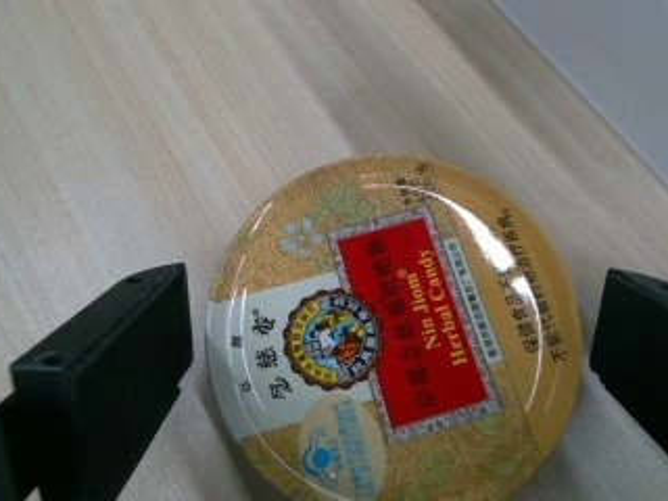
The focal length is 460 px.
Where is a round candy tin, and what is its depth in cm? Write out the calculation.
Pixel: (397, 349)
Opposite edges: (207, 327), (577, 327)
Apparent size = 577 - 207 = 370 px
Physical size ≈ 7.0 cm
Distance from the camera = focal length × physical size / apparent size = 460 × 7.0 / 370 = 8.7 cm
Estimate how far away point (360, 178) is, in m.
0.09
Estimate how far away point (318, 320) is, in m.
0.09
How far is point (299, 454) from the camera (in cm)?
7.9
